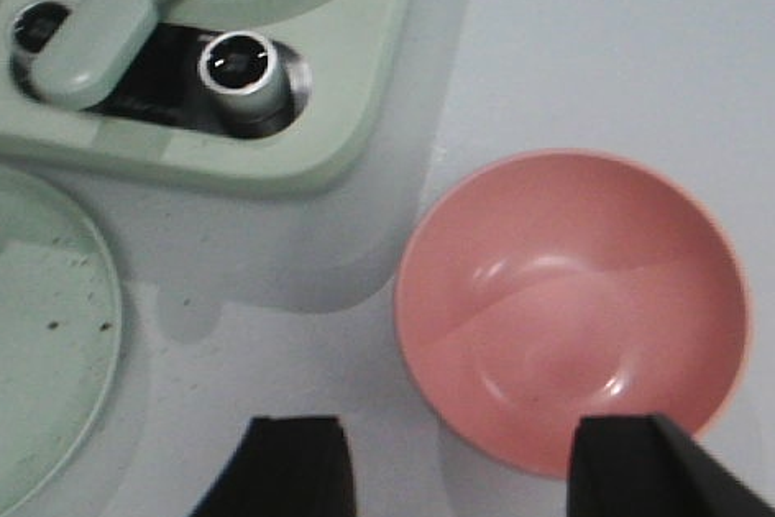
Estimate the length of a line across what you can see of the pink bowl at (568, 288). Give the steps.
Actual span ≈ 13.6 cm
Opposite edges: (407, 360), (731, 252)
Span in the image = √((731 - 407)² + (360 - 252)²) = 342 px
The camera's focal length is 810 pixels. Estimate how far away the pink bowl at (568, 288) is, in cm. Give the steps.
Depth = focal length × actual span / span in the image = 810 × 13.6 / 342 = 32.2 cm
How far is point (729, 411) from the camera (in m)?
0.35
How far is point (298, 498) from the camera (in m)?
0.09
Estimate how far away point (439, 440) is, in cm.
35.5
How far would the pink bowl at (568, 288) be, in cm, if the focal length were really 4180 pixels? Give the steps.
Depth = focal length × actual span / span in the image = 4180 × 13.6 / 342 = 166.2 cm
